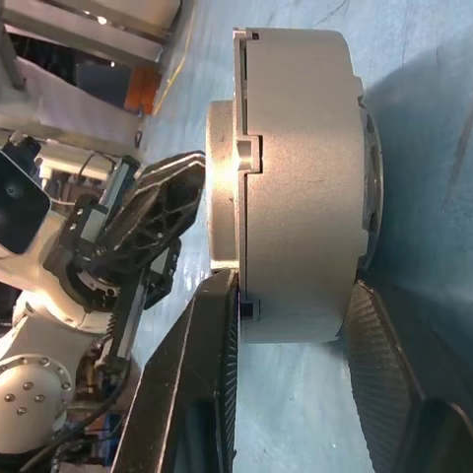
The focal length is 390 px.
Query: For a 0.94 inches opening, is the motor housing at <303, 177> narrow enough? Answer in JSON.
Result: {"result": false}
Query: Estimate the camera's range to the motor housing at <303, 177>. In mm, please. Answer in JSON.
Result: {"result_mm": 81}
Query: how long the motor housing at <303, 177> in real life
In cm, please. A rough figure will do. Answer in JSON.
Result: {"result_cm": 8}
